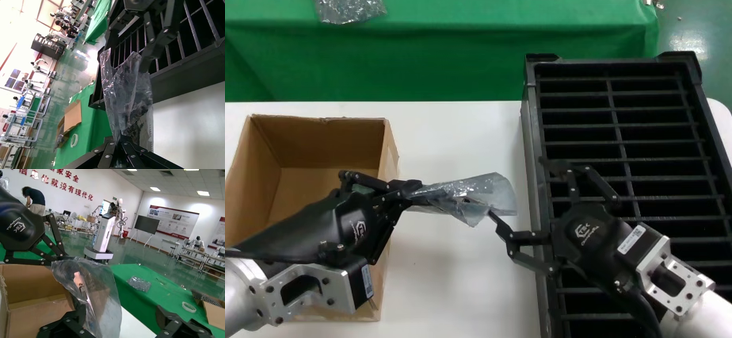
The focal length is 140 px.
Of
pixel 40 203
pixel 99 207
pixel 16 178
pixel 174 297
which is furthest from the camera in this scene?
pixel 99 207

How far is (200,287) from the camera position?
149.68 inches

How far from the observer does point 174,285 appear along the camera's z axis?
4.339 feet

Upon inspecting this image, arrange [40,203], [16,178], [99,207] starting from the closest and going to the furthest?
1. [40,203]
2. [16,178]
3. [99,207]

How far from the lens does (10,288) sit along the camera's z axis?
0.497 meters

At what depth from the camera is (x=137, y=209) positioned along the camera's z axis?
7.941 m

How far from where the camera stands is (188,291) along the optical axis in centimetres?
126.1

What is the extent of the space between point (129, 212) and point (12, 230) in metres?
7.882

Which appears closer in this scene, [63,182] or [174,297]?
[174,297]

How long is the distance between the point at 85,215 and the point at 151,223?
10.935 ft

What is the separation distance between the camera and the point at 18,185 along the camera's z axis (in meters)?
4.613

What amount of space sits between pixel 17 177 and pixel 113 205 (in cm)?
361.6

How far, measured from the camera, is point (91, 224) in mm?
5911

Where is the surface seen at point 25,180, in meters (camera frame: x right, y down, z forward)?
(-3.012, -2.527, 4.656)

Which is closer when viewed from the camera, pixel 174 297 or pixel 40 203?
pixel 174 297

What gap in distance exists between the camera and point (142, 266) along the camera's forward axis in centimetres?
159.9

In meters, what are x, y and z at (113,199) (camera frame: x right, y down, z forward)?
(0.043, -2.743, 6.869)

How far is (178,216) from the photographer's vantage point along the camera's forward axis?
682.4 cm

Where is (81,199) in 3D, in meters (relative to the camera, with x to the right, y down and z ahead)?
(-1.356, -2.380, 5.912)

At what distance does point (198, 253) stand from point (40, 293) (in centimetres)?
637.8

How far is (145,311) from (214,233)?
676.3 centimetres

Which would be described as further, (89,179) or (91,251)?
(89,179)

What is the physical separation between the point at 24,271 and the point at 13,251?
0.327 m
